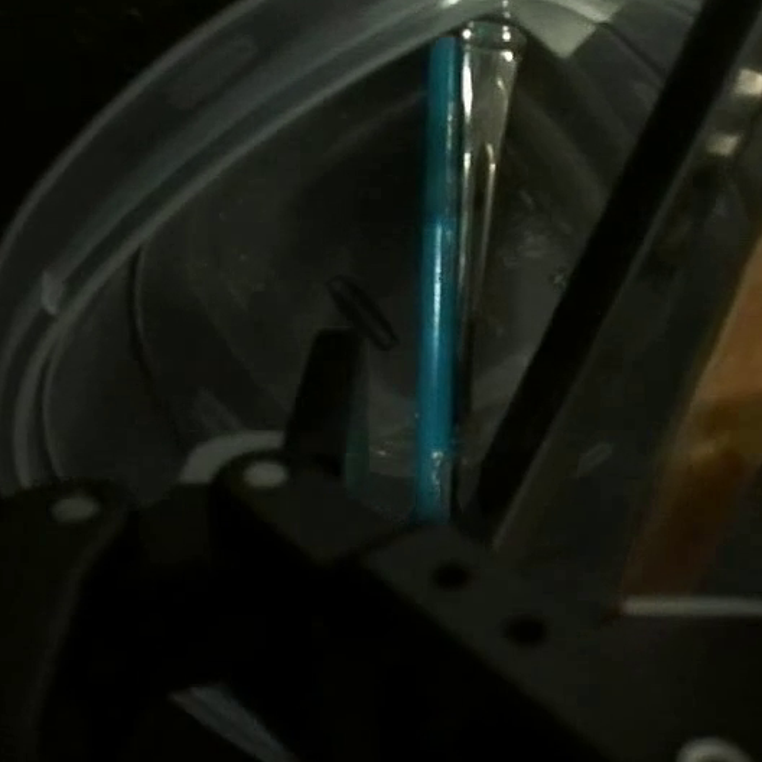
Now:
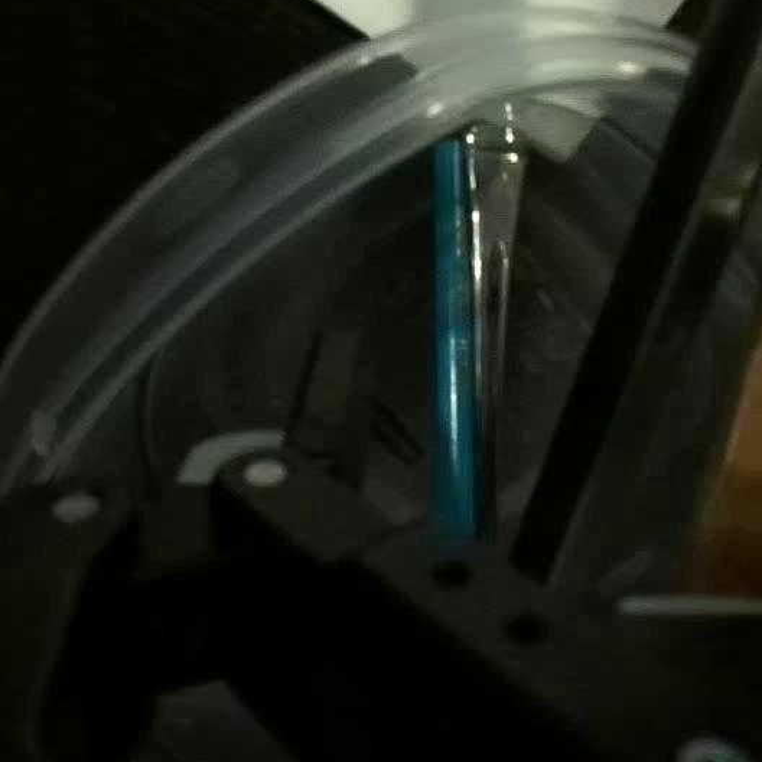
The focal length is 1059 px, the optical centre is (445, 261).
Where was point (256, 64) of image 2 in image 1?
out of view
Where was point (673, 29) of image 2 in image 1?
out of view
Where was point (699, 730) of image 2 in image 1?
on the gripper
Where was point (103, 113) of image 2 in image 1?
out of view
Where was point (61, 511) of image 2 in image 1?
on the gripper
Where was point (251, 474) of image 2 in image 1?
on the gripper
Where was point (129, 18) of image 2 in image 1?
out of view
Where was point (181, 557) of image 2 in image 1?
on the gripper
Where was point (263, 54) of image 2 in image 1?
out of view
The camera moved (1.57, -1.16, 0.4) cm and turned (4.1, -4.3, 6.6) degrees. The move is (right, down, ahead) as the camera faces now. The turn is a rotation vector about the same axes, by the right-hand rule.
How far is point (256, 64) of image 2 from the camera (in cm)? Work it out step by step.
In image 1: out of view, so can't triangulate
Depth: about 22.7 cm
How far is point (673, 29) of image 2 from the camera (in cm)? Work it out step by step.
In image 1: out of view, so can't triangulate
Depth: about 23.5 cm
